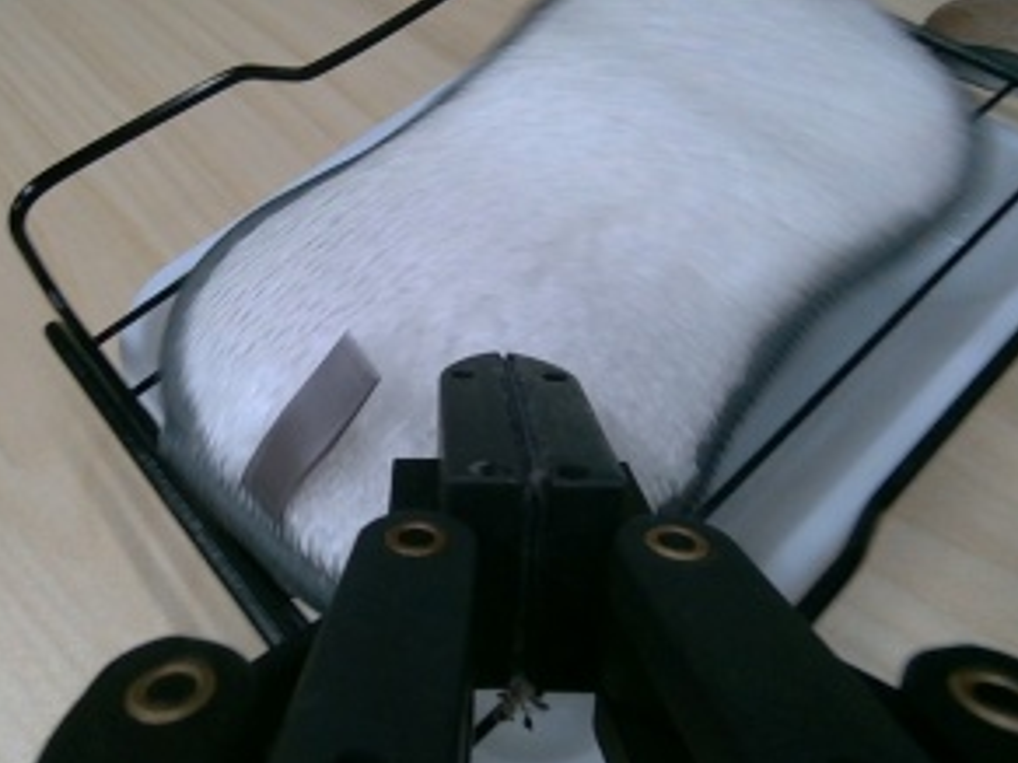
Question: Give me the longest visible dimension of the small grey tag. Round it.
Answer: 2 cm

